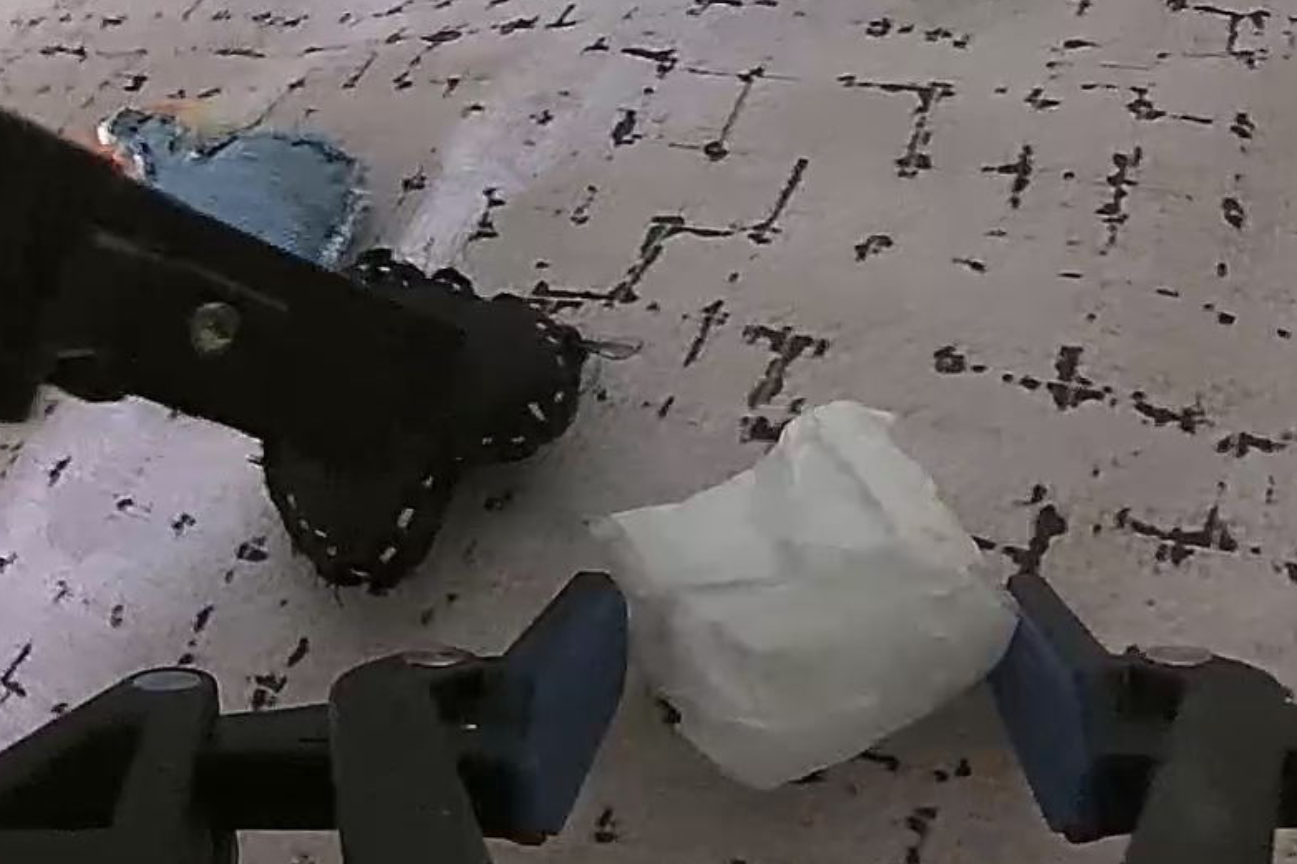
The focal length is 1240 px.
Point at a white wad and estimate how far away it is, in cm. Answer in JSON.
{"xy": [810, 596], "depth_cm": 12.6}
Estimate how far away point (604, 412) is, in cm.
20.1
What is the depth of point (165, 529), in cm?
20.1
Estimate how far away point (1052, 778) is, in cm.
10.2
